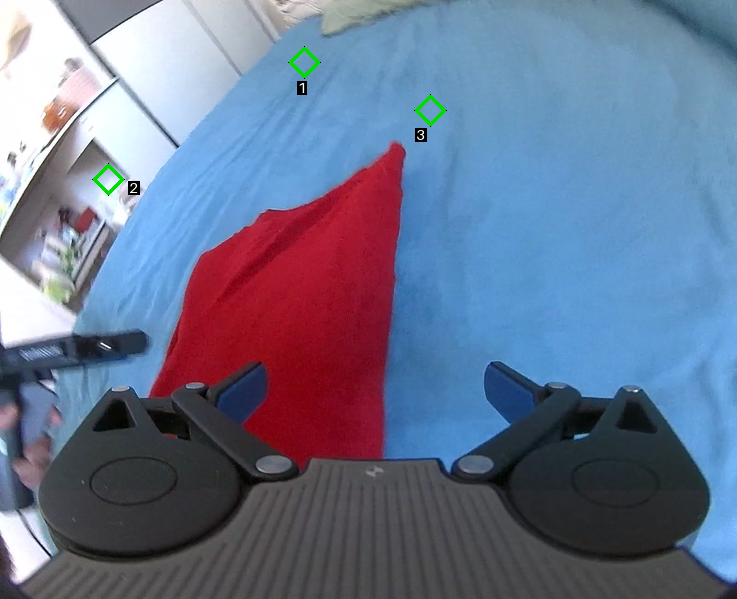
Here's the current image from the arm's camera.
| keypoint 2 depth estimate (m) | 0.875 |
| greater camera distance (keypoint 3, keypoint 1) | keypoint 1 |
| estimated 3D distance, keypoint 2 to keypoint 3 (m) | 1.139 |
